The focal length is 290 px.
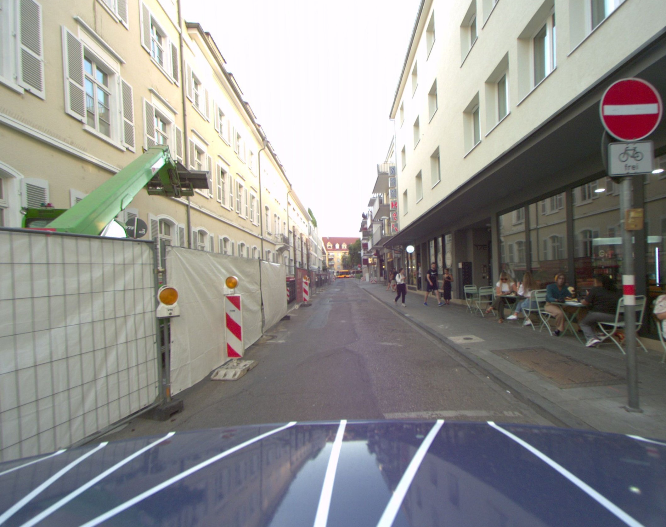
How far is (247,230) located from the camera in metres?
20.9

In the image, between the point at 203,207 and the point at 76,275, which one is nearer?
the point at 76,275

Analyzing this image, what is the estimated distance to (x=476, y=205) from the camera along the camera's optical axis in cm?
867

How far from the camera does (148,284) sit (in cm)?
320

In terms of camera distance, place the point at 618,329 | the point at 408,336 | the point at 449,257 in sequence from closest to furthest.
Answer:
the point at 618,329 < the point at 408,336 < the point at 449,257

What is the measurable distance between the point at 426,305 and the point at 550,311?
6.39 meters

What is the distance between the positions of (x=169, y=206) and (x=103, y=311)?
34.1 ft

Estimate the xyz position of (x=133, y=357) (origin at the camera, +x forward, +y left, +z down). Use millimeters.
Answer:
(3032, 2077, 986)

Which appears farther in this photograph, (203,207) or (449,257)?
(203,207)

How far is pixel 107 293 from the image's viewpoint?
285cm

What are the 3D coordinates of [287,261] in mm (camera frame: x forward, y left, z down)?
(35827, 5601, -184)

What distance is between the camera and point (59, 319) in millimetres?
2464

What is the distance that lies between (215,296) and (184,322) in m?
0.85

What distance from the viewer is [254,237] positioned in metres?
22.8

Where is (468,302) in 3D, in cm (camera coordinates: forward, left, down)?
(930, -454, 131)

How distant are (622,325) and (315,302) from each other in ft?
47.3

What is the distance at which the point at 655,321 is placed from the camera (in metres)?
3.66

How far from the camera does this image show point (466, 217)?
10.8m

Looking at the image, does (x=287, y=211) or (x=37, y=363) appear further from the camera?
(x=287, y=211)

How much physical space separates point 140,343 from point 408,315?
345 inches

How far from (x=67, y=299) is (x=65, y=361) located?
0.52 meters

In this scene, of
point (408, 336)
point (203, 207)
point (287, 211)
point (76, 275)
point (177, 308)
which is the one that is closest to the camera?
point (76, 275)

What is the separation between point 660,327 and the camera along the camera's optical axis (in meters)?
3.59
